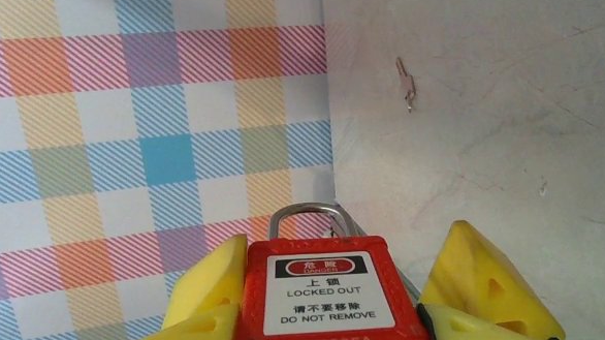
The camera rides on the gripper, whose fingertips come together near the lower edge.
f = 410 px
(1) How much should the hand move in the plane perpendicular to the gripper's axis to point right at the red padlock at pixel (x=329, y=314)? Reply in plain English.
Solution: Needs 0.0 cm to the left and 1.0 cm up to point at the red padlock at pixel (x=329, y=314).
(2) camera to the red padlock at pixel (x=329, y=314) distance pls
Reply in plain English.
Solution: 8.4 cm, roughly.
